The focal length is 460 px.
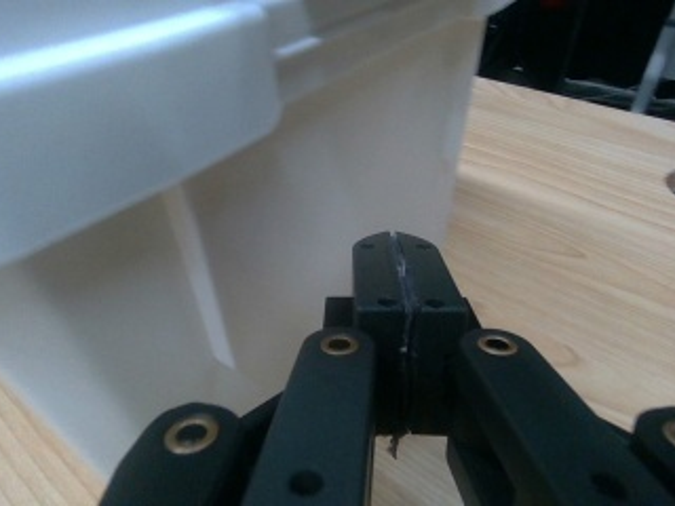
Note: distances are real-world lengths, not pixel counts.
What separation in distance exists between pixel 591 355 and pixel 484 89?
0.267m

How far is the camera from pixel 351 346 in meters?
0.072

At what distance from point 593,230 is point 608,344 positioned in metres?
0.076

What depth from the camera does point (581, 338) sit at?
0.598 ft

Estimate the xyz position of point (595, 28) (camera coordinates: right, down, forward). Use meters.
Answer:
(0.775, -0.675, 1.351)

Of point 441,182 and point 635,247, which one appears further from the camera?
point 635,247

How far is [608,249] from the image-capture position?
0.727ft

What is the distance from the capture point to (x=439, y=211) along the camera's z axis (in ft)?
0.592

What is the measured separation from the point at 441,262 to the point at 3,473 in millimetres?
158

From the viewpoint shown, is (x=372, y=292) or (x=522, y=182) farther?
(x=522, y=182)

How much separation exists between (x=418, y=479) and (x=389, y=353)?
86mm

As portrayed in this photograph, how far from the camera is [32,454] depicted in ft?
0.505

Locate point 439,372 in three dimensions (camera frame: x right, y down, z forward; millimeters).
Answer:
(18, 21, 79)

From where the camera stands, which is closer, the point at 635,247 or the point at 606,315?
the point at 606,315

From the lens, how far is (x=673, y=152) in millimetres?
291

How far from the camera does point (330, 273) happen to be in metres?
0.103

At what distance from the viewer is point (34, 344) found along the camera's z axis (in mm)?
69

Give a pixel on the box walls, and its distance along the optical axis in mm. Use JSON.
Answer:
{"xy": [112, 317], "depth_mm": 74}
